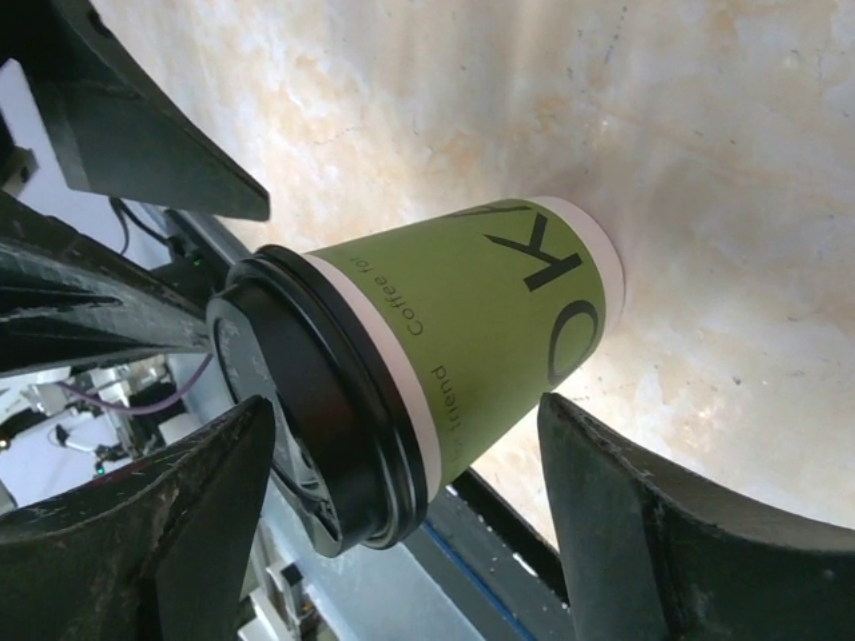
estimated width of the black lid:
29 mm.
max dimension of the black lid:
78 mm.
